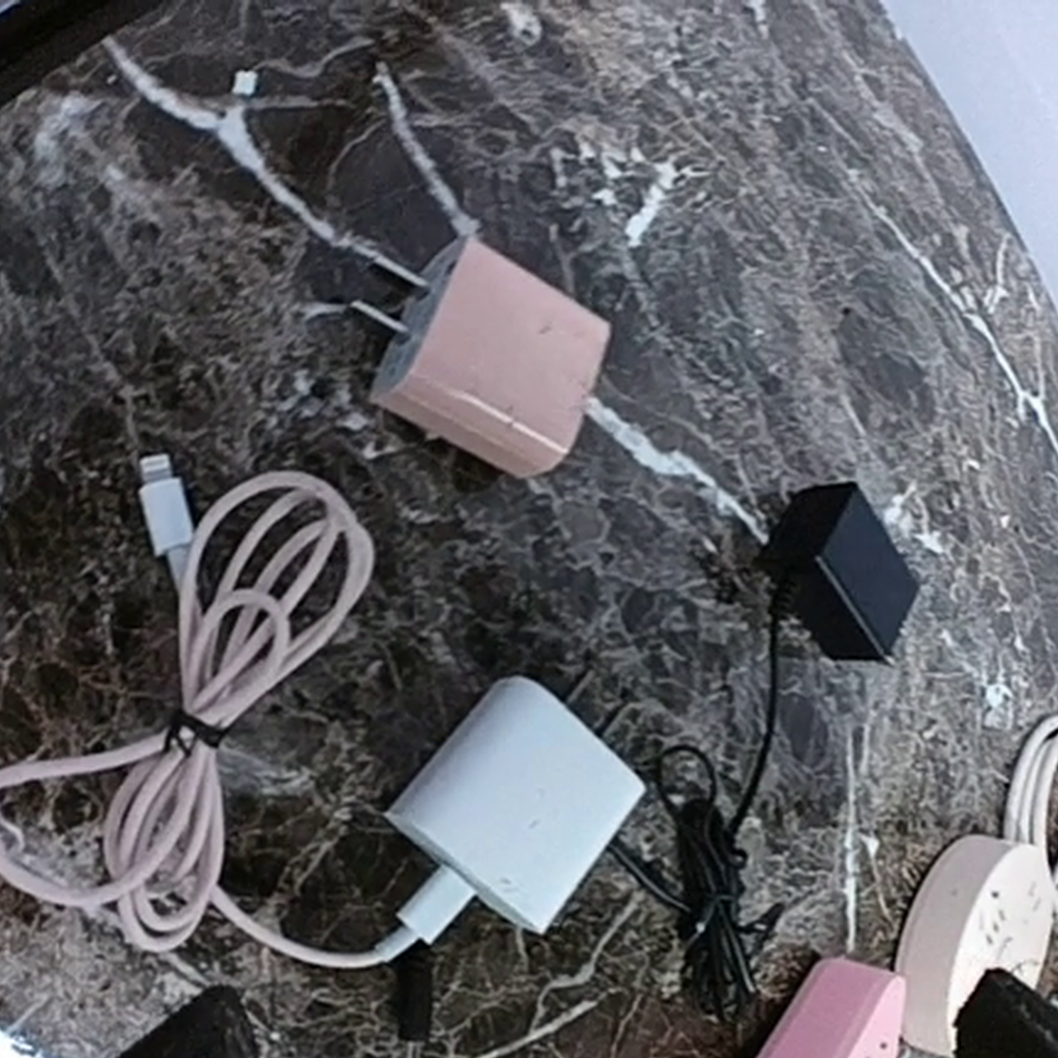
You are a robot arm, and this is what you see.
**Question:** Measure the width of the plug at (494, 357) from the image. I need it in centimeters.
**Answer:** 5 cm.

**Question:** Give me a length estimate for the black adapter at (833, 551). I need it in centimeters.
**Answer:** 6 cm.

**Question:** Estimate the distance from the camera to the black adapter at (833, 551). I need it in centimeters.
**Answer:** 24 cm.

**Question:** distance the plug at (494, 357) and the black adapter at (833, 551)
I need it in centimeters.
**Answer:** 12 cm.

